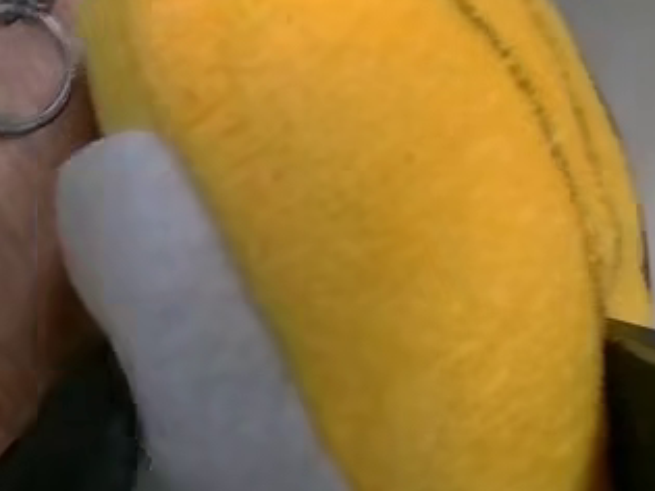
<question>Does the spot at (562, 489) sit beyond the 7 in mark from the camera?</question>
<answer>No</answer>
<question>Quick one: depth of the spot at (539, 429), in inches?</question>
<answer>3.0</answer>
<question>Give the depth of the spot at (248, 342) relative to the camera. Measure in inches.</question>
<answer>2.9</answer>
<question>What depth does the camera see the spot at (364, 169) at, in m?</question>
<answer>0.074</answer>
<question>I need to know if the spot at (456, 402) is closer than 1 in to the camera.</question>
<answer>No</answer>
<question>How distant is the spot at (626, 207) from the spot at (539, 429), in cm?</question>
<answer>4.0</answer>
